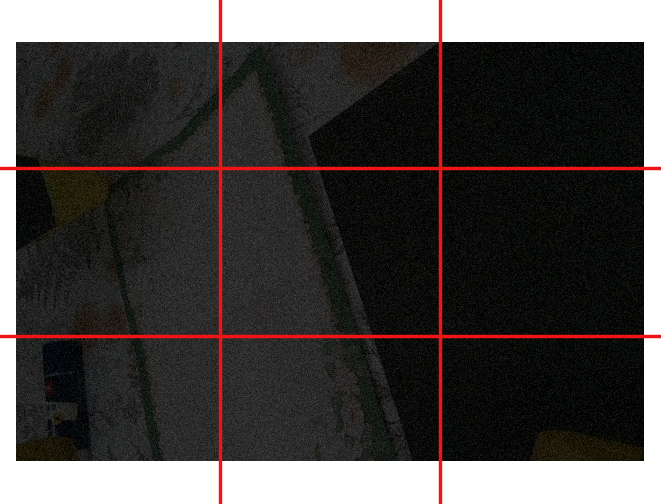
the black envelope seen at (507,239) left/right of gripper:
Right
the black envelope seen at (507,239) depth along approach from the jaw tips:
90 mm
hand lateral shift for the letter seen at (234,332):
Left: 37 mm
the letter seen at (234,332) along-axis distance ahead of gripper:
150 mm
